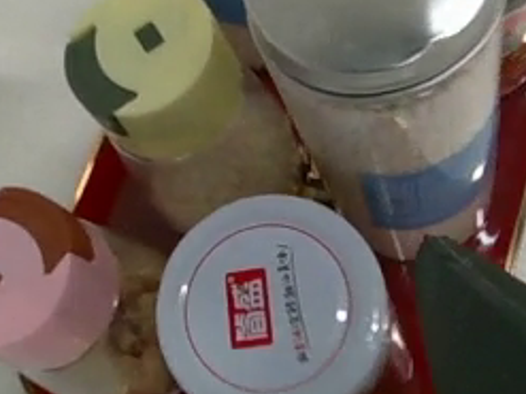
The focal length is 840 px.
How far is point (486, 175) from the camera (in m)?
0.268
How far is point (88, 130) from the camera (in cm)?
36.9
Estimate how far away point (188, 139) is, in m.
0.256
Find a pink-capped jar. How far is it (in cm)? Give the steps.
Position in the image: (62, 292)
Edge pixels: (26, 377), (101, 229)
Size in pixels = √((101 - 26)² + (377 - 229)²) = 166 px
True size ≈ 4.8 cm
Distance from the camera = focal length · true size / size in pixels = 840 · 4.8 / 166 = 24.3 cm
